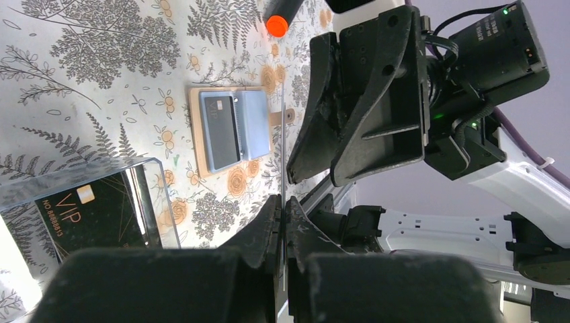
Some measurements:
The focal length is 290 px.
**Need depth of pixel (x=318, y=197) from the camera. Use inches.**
25.3 inches

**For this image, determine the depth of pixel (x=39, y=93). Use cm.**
20.5 centimeters

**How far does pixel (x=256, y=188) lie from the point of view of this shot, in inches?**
17.4 inches

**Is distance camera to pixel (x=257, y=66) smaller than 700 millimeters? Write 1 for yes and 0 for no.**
1

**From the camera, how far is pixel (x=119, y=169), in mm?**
196 millimeters

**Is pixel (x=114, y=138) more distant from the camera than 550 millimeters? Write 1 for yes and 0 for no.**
0

